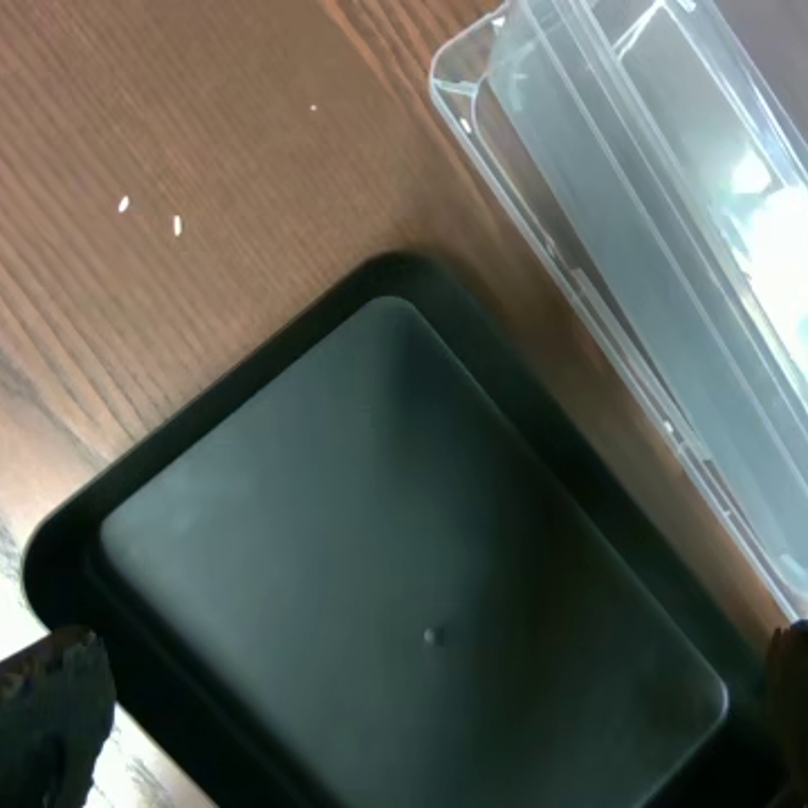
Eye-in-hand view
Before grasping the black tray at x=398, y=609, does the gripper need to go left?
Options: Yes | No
Yes
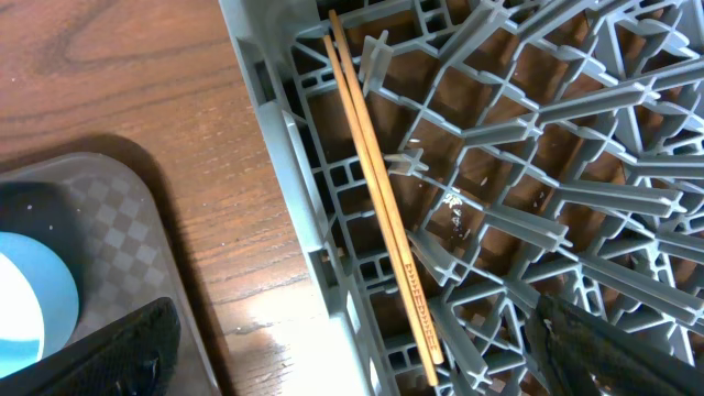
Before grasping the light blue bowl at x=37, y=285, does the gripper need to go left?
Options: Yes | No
Yes
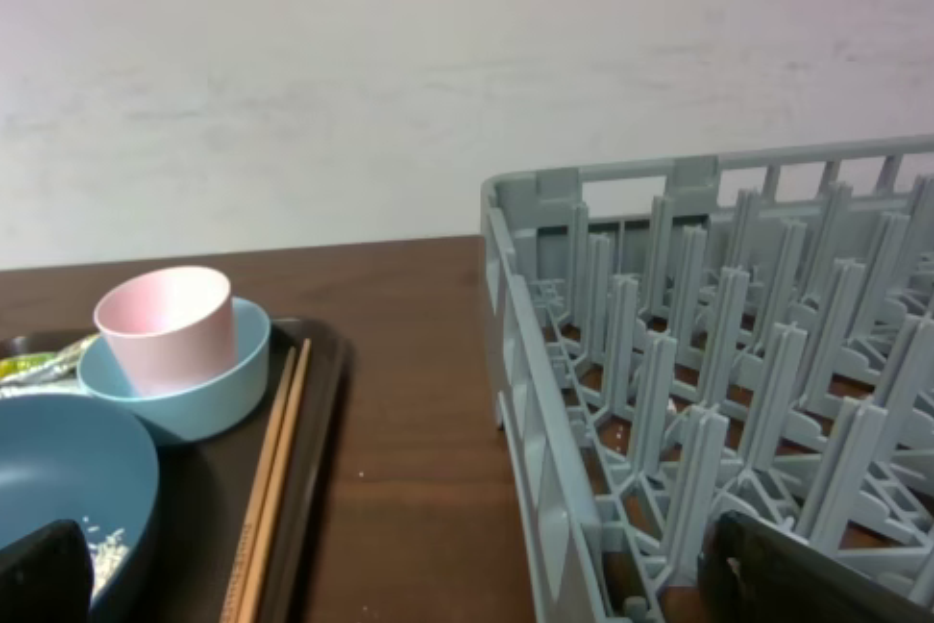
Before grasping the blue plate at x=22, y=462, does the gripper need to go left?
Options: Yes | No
Yes
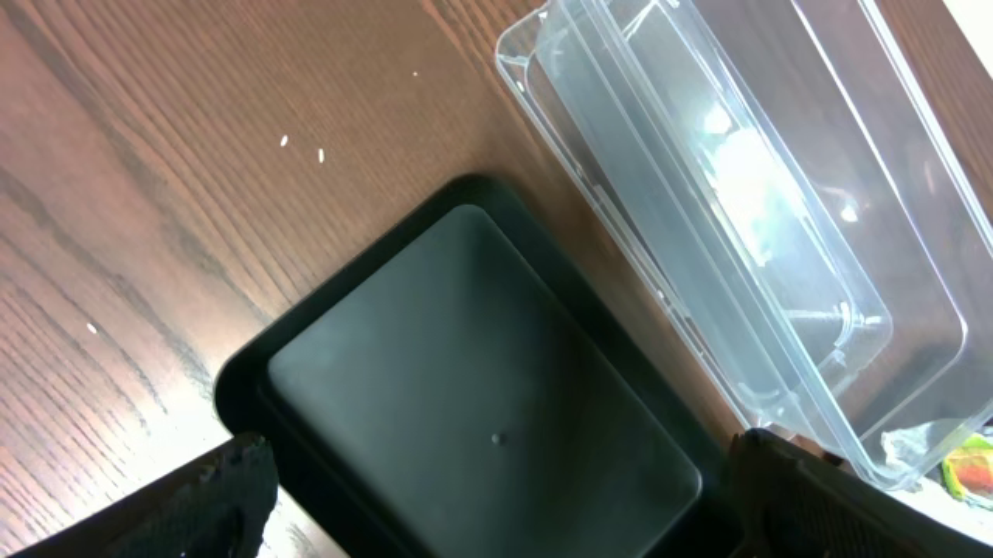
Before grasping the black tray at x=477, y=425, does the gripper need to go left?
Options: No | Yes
Yes
